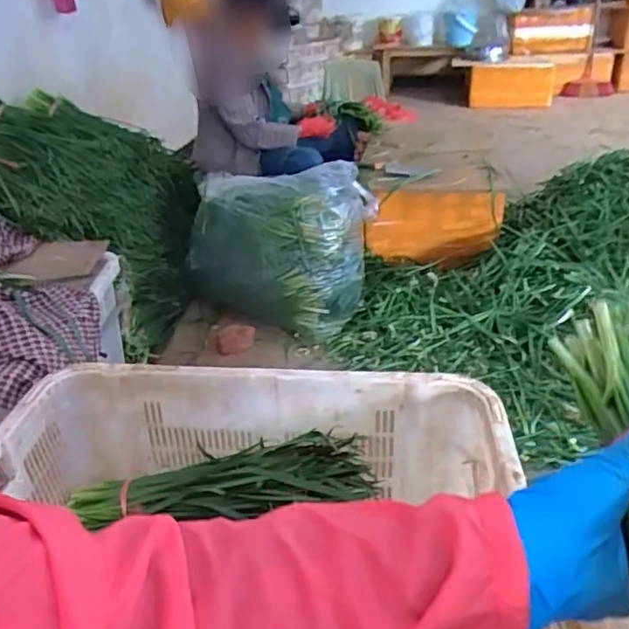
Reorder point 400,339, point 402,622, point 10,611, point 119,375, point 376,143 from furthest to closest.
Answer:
point 376,143 > point 400,339 > point 119,375 > point 402,622 > point 10,611

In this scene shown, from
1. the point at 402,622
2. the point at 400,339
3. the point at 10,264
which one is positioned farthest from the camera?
the point at 400,339

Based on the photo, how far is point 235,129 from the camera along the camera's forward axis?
2058 mm

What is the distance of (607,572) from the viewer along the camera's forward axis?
0.300 m

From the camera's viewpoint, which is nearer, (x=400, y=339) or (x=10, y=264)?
(x=10, y=264)

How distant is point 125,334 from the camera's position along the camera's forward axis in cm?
143.9

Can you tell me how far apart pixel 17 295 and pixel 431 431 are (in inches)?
29.93

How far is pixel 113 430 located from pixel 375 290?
97.2cm

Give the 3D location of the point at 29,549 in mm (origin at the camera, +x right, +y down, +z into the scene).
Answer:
(-130, 107, 271)

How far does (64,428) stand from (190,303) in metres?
0.875

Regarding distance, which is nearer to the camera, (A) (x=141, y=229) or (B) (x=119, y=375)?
(B) (x=119, y=375)

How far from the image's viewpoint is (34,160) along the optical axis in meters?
1.459

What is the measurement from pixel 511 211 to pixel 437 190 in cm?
32.7

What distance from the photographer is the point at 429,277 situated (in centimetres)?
173.4

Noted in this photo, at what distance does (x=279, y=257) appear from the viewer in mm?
1560

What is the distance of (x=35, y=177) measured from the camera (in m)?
1.450

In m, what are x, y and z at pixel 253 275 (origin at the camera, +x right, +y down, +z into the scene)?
(-0.168, -0.108, 1.645)

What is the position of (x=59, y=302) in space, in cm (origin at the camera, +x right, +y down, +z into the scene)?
(-47.1, -2.2, 109.8)

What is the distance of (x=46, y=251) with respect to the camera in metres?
1.333

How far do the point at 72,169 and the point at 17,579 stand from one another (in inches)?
55.27

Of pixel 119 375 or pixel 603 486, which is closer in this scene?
pixel 603 486

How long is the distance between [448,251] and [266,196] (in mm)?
700

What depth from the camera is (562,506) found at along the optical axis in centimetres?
31.2
